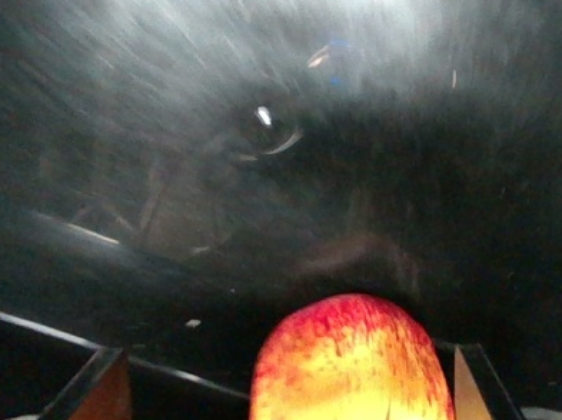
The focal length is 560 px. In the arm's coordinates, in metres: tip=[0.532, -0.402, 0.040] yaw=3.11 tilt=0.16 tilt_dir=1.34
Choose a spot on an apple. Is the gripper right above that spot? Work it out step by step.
Apple: at (349, 396)
Going straight down, the gripper lands at: (298, 338)
Error right in the picture ~ 0.016 m
Error up in the picture ~ -0.005 m
Picture right, in the arm's axes = (cos(yaw), sin(yaw)) = (cos(3.11), sin(3.11)) = (-1.000, 0.032)
Picture up, in the arm's axes = (-sin(yaw), cos(yaw)) = (-0.032, -1.000)
Move = error right * picture right + error up * picture up = 0.016 * (-1.000, 0.032) + (-0.005) * (-0.032, -1.000) = (-0.016, 0.006) m
Target = tip + move = (0.532, -0.402) + (-0.016, 0.006) = (0.516, -0.396) m
Distance to move = sqrt((-0.016)**2 + 0.006**2) = 0.017 m
Lined up (within 0.02 m)? 0.017 < 0.02, so yes
